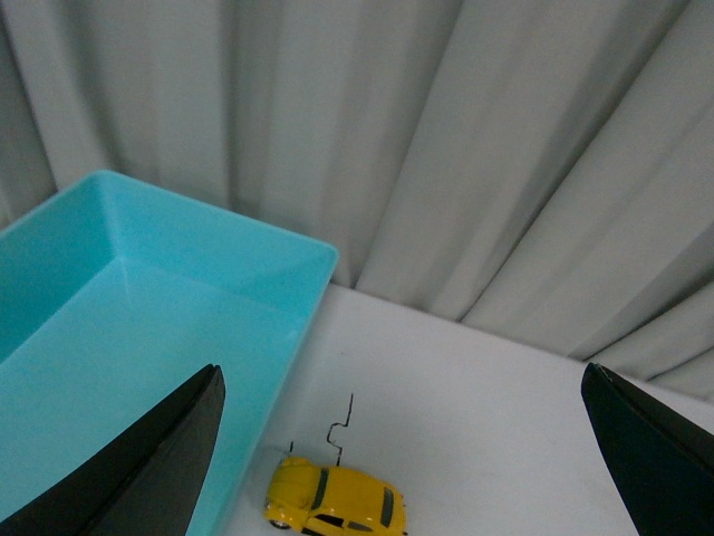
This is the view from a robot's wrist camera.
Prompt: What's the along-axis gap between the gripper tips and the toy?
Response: ~11.0 centimeters.

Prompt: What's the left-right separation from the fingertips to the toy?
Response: Left: 2.2 centimeters.

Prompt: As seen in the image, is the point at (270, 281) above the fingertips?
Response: Yes.

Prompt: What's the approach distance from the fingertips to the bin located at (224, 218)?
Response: ~29.6 centimeters.

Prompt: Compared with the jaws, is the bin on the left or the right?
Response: Left.

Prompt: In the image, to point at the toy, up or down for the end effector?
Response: Down.

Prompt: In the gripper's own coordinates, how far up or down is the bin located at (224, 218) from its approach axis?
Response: Down: 8.8 centimeters.

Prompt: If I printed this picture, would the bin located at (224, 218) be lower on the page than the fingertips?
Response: No.

